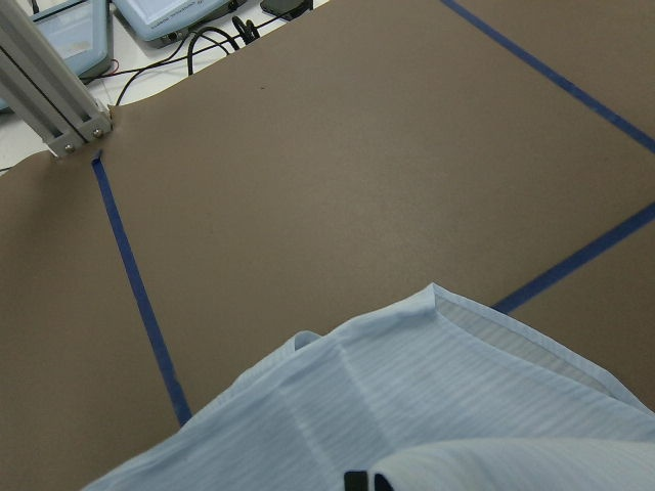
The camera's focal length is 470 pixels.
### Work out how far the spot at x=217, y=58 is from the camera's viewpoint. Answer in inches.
about 27.7in

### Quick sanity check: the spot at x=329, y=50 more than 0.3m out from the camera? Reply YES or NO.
YES

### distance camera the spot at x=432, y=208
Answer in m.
about 0.370m

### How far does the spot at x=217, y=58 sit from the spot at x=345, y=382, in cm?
about 56.5cm

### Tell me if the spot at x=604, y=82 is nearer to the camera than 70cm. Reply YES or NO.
YES

